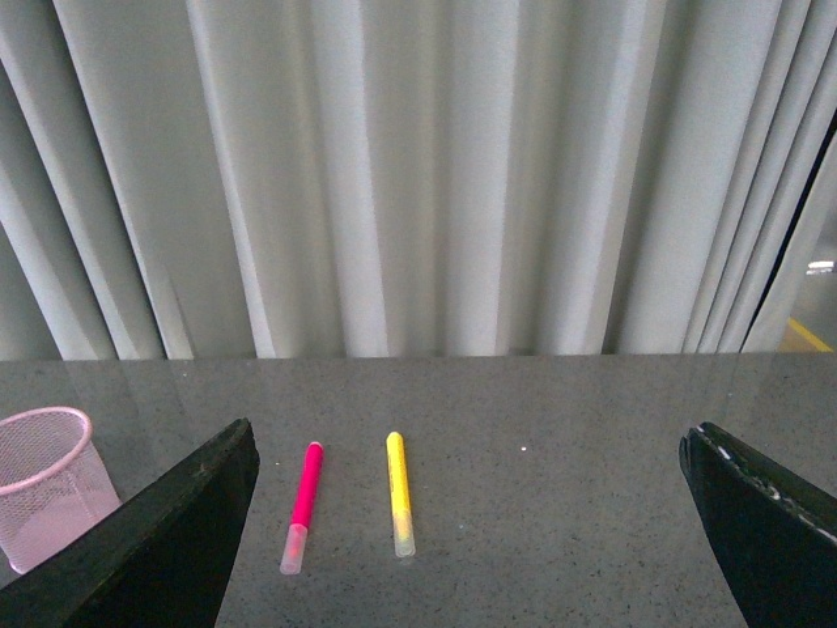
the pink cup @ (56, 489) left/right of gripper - Left.
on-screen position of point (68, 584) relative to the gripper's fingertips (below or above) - Below.
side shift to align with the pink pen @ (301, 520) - Left 106mm.
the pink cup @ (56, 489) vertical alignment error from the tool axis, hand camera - Down 216mm.
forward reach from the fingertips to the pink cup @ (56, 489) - 178mm.
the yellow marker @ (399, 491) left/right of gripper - Left.
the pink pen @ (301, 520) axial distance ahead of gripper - 212mm.
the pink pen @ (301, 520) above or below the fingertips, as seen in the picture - Below.
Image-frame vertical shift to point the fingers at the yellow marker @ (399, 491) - Down.
